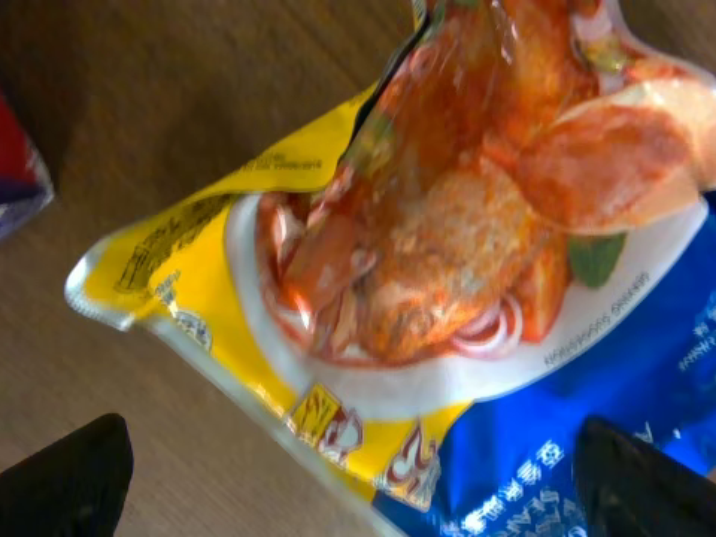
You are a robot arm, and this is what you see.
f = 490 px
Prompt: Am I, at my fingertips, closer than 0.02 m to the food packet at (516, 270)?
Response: No

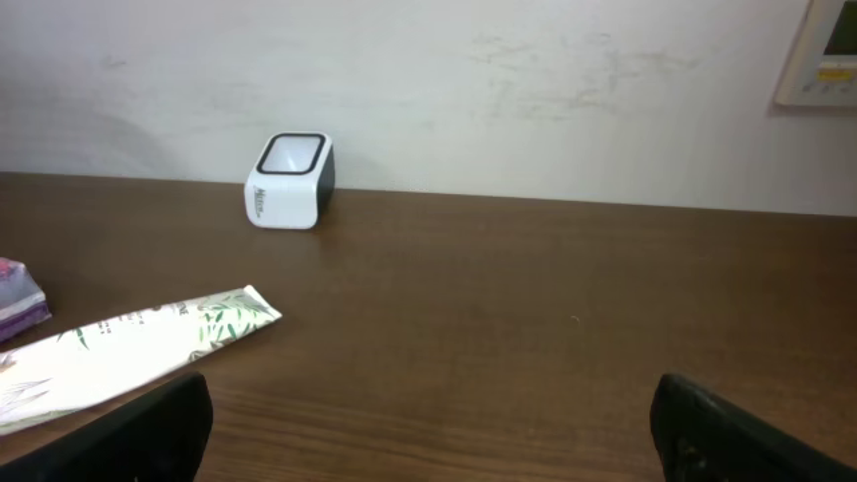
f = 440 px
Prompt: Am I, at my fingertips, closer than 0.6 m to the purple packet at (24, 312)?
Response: Yes

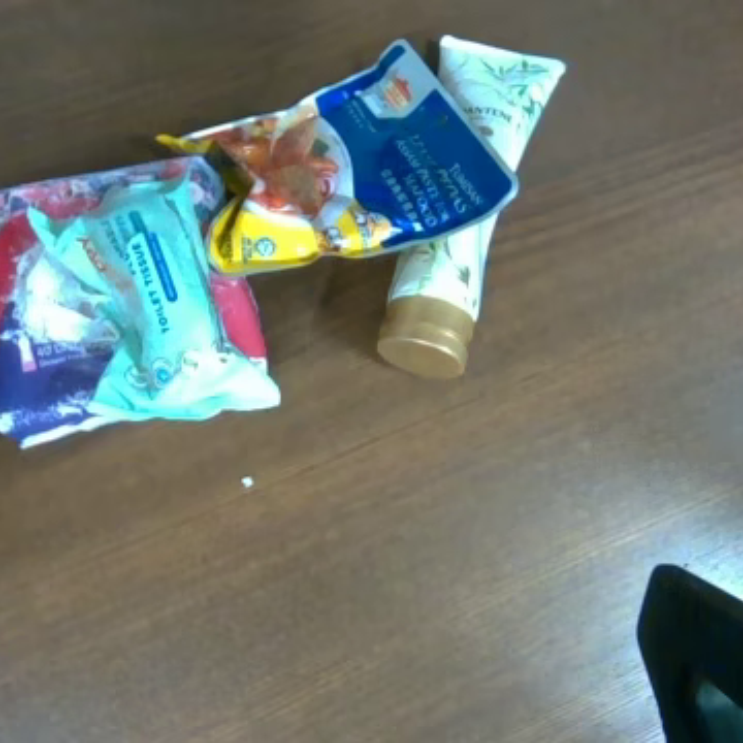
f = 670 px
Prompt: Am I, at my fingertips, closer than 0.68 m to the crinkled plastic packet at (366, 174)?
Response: Yes

